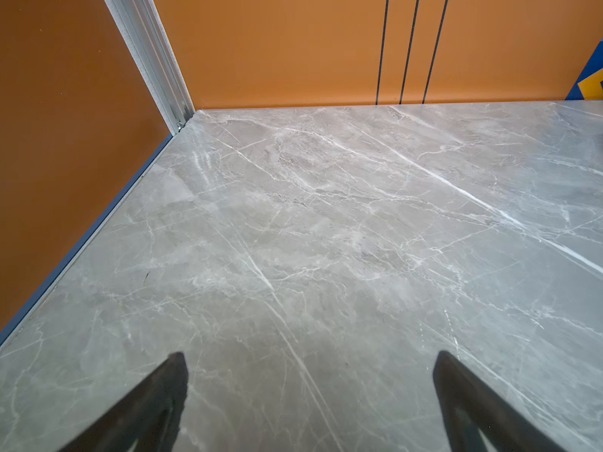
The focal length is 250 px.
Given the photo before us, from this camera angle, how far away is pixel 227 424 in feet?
0.48

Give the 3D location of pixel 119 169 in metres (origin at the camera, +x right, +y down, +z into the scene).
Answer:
(-0.251, -0.073, 0.361)

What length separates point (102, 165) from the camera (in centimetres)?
33.7

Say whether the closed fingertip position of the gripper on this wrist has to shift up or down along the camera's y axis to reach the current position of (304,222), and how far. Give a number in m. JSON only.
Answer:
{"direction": "up", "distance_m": 0.053}

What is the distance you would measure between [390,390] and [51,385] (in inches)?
8.48

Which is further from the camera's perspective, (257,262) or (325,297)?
(257,262)

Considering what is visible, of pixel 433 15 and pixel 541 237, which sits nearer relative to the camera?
pixel 541 237

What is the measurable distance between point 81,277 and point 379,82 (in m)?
0.43

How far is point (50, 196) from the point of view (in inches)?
11.15

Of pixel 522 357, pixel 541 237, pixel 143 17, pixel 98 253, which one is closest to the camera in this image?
pixel 522 357

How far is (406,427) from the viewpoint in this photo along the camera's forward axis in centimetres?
13.5

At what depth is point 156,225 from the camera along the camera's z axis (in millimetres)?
256

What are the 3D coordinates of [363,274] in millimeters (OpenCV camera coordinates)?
(49, 35, 196)

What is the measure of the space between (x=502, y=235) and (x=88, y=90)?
46.6 cm

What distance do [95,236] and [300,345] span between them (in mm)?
227

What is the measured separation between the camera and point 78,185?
31.0cm

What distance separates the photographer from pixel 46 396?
16.9 centimetres

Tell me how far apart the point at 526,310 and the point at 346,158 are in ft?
0.67

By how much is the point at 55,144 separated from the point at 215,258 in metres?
0.23

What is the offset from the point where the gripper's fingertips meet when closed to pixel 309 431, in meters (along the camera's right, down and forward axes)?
(0.002, 0.055, 0.044)

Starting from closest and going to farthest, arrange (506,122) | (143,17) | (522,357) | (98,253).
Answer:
(522,357)
(98,253)
(506,122)
(143,17)

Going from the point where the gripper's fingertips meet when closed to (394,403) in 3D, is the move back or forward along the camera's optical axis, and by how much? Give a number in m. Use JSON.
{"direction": "forward", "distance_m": 0.047}

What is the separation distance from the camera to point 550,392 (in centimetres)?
13.6

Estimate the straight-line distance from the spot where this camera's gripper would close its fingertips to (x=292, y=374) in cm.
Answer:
7.2

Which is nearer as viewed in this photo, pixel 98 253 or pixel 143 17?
pixel 98 253

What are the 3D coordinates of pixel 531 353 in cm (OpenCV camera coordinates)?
(14.0, 7.2, 14.9)

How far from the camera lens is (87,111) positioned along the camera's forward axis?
0.31m
